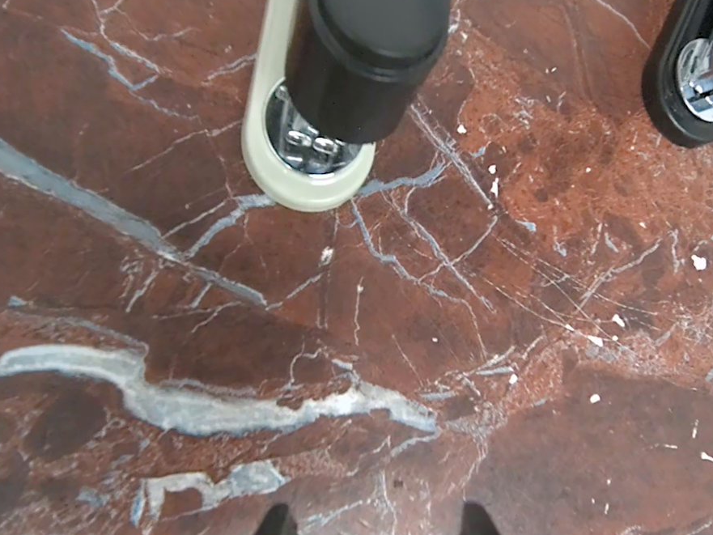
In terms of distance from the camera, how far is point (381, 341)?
159 millimetres

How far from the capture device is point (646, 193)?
0.623ft

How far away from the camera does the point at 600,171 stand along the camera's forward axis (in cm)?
18.5

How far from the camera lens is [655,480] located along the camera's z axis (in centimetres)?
18.2

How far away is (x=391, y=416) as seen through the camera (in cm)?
15.9

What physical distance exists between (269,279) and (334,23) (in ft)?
0.253

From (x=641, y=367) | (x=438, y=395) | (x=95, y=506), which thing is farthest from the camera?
(x=641, y=367)

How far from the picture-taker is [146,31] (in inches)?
5.77

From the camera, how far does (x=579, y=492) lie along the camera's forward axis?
0.174 m

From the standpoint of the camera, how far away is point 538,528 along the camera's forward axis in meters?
0.169

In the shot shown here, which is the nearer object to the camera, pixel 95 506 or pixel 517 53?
pixel 95 506

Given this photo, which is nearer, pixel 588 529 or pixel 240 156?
pixel 240 156

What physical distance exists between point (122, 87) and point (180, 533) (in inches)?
4.24

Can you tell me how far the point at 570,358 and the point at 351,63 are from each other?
125 mm

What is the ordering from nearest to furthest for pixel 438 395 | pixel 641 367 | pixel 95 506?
pixel 95 506
pixel 438 395
pixel 641 367

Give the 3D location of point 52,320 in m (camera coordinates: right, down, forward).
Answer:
(-0.074, 0.012, 0.137)

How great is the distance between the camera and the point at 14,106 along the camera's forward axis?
137 mm

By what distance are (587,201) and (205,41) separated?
0.131 meters

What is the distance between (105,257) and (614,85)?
0.174 metres

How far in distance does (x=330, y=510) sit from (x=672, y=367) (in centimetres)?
12.5

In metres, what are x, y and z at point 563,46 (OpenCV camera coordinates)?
(0.073, -0.073, 0.184)

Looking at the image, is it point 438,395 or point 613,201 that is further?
point 613,201

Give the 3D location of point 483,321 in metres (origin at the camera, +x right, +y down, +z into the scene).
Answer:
(0.040, 0.015, 0.169)
